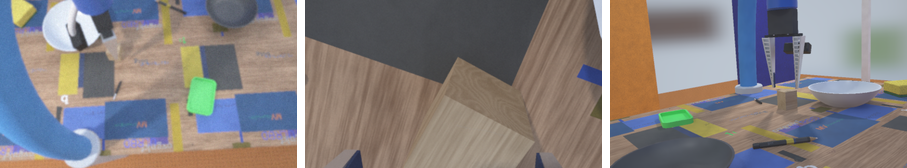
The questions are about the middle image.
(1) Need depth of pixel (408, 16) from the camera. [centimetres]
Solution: 12.5 centimeters
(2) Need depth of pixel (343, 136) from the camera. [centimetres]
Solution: 15.0 centimeters
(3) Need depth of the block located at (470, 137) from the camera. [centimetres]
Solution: 9.3 centimeters
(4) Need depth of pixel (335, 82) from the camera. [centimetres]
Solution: 14.0 centimeters
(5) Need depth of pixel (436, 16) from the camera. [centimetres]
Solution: 12.4 centimeters
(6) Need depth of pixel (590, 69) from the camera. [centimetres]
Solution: 12.4 centimeters
